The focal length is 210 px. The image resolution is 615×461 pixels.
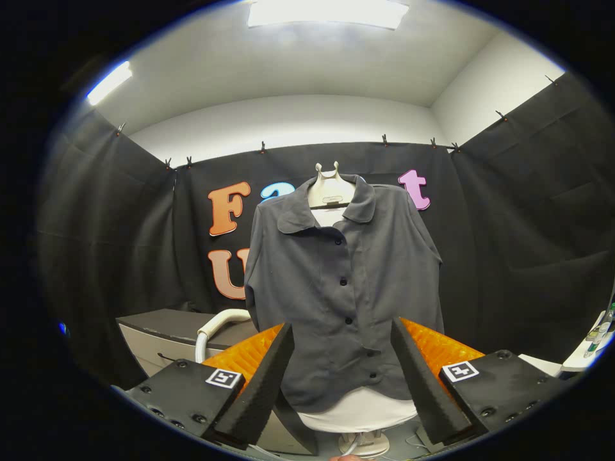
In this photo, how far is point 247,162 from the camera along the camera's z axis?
1.33m

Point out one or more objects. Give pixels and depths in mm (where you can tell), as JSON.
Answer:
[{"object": "white curved hose", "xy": [216, 326], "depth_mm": 491}, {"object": "low grey cabinet", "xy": [168, 333]}, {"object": "white mannequin torso", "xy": [334, 189], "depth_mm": 545}, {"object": "dark grey buttoned shirt", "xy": [344, 282], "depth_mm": 434}]

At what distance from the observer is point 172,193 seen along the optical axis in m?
1.24

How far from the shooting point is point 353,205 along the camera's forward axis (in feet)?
1.62

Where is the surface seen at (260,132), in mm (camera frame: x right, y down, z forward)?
(-398, -878, 1463)

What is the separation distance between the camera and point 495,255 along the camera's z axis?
86.1 centimetres

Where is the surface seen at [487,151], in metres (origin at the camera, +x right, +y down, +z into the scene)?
(1.190, -0.656, 0.927)

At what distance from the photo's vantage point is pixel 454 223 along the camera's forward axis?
1.09 meters

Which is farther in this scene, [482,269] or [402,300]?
[482,269]

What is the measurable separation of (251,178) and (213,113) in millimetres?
1193

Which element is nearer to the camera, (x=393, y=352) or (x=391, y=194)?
(x=393, y=352)

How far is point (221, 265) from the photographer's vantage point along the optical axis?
1157mm

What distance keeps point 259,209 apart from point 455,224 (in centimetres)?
118.2

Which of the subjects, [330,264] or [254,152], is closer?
[330,264]

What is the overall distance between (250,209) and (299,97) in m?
1.38

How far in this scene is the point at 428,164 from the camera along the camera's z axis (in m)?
1.23

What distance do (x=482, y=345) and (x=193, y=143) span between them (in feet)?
9.16

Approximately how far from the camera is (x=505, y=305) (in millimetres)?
710
